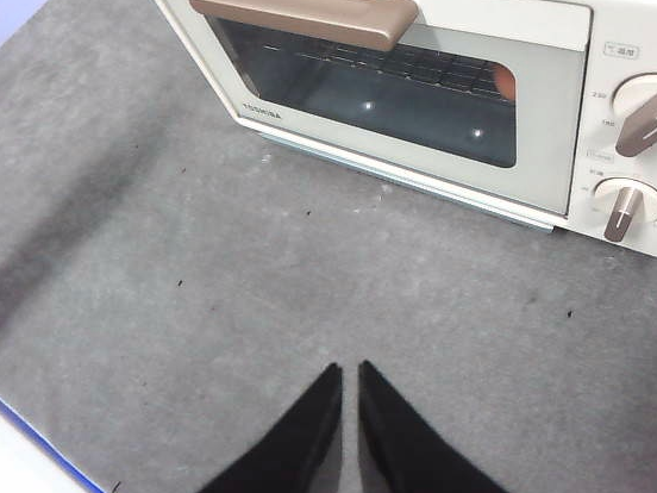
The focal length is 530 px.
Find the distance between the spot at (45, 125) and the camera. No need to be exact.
62 cm.
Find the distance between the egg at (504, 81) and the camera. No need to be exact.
28 cm.
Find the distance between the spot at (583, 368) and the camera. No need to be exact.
33 cm.
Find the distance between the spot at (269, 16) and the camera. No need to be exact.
29 cm.
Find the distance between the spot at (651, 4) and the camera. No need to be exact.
20 cm.
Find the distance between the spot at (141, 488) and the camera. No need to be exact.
38 cm.
